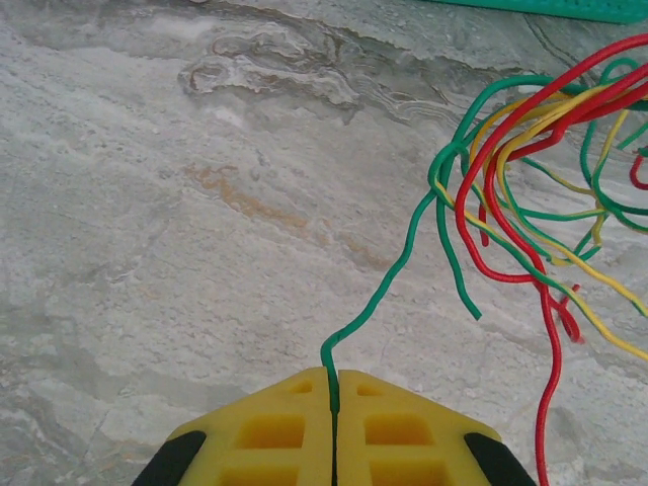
**Question:** I want to know how far pixel (x=401, y=377) is from the camera.
A: 8 cm
B: 13 cm
C: 21 cm
**Answer:** C

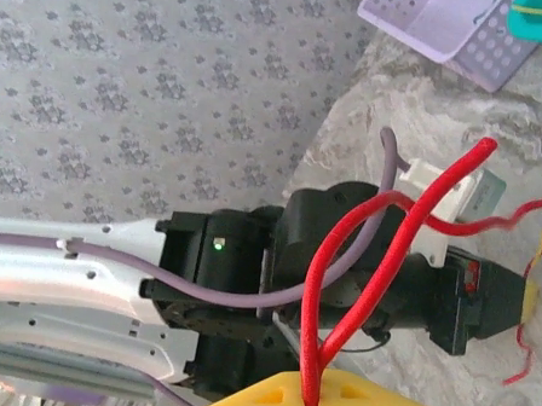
**Question:** I want to know how far pixel (x=197, y=121) is from the camera.
A: 43 cm
B: 24 cm
C: 76 cm
D: 13 cm
**Answer:** C

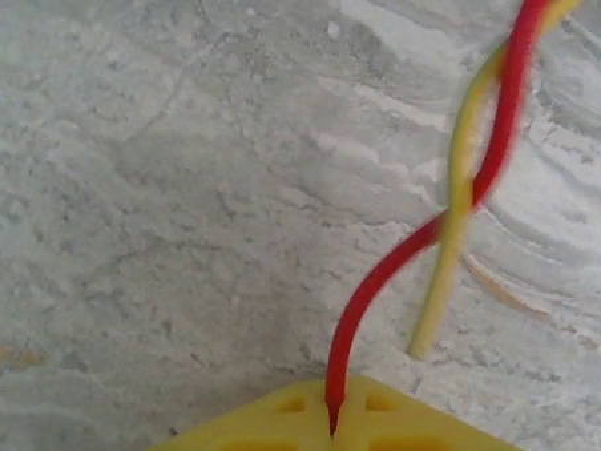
**Question:** I want to know how far pixel (x=500, y=272) is from the camera.
A: 5 cm
B: 10 cm
C: 21 cm
**Answer:** B

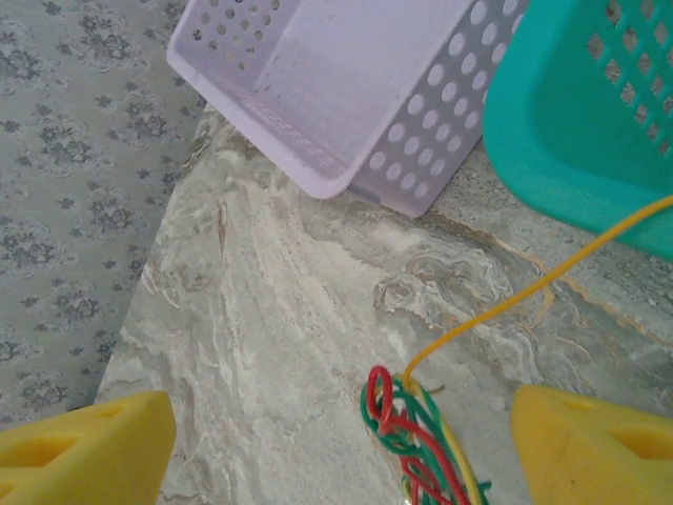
**Question:** I want to know how far pixel (x=117, y=158) is from the camera.
A: 13 cm
B: 46 cm
C: 25 cm
**Answer:** B

